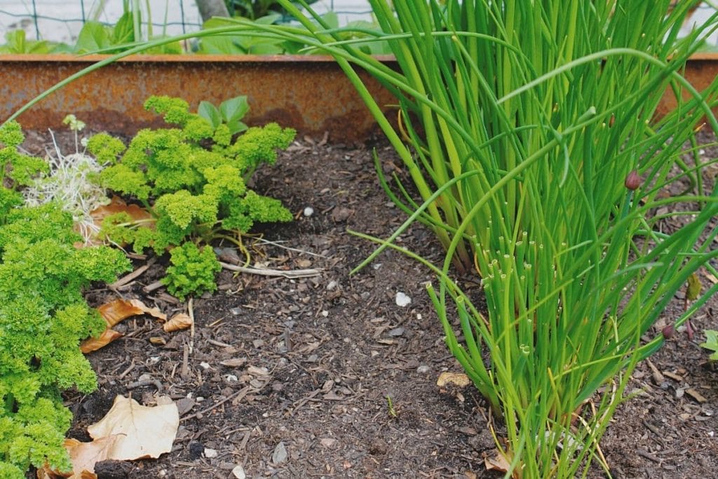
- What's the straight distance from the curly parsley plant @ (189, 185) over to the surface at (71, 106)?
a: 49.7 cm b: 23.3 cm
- b
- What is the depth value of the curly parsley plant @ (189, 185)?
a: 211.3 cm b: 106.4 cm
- b
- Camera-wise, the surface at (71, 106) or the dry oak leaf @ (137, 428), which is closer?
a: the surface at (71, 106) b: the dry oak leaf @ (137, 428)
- b
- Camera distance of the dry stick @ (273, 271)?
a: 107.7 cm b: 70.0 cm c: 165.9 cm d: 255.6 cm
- a
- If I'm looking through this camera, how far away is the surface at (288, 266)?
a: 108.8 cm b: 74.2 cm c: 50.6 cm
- a
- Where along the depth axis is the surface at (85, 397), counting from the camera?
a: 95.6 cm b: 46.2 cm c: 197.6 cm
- a
